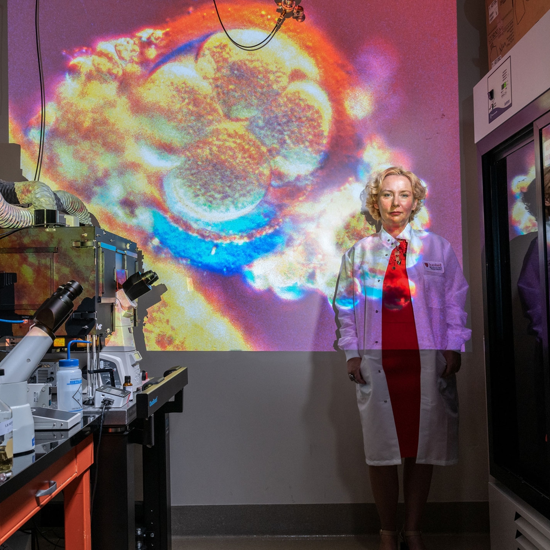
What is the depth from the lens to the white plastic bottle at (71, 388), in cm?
161.5
